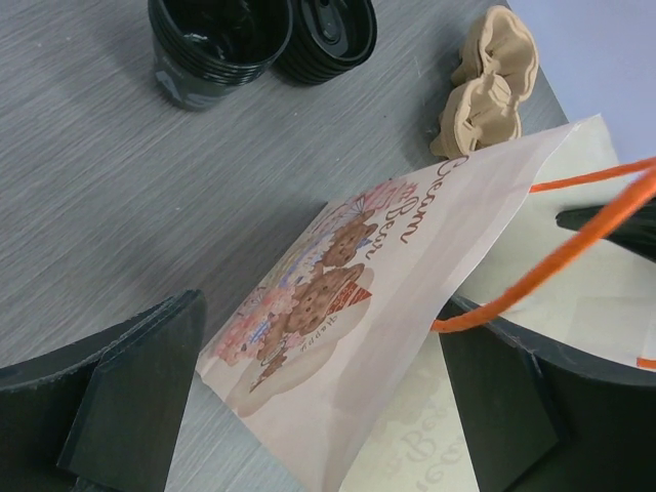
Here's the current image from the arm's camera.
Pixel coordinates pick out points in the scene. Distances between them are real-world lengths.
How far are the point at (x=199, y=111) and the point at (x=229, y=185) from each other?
Close to 0.071 m.
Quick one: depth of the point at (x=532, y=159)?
The camera is 0.167 m from the point at (x=532, y=159).
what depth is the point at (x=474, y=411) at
It's about 0.114 m away.
